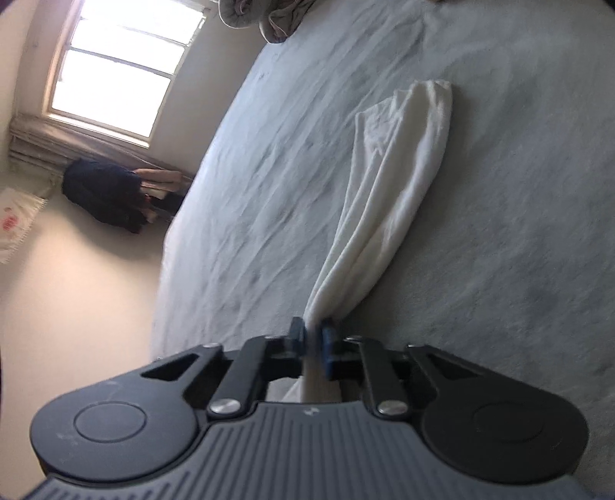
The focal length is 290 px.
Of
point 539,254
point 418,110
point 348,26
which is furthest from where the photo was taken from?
point 348,26

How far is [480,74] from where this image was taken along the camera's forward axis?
0.137m

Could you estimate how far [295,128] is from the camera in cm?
37.9

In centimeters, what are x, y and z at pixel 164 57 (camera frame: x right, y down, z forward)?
(-127.7, -173.4, 182.7)

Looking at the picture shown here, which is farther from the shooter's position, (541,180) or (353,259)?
(353,259)

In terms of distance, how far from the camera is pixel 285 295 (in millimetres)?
273

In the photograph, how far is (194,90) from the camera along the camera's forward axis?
2010 mm

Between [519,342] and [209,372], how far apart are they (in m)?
0.119

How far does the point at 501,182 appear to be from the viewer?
4.65 inches

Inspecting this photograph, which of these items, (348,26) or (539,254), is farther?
(348,26)

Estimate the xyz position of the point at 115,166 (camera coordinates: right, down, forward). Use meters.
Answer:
(-1.736, -0.789, 2.036)

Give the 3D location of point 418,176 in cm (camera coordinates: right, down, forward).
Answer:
(6.1, -4.4, 14.8)

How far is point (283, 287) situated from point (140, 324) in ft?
6.939

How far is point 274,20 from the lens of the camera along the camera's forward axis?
2.082ft

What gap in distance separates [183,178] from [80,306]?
152.2 centimetres

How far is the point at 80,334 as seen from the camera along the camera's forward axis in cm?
149.5

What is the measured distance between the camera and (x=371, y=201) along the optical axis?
156mm

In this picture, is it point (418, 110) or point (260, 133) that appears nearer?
point (418, 110)

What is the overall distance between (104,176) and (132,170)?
0.282m

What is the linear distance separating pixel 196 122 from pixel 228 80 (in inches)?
18.63

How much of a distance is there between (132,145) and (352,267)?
2.874 meters

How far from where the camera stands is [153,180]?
233.4 centimetres

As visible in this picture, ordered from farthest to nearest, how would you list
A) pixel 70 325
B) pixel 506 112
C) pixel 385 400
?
pixel 70 325, pixel 506 112, pixel 385 400
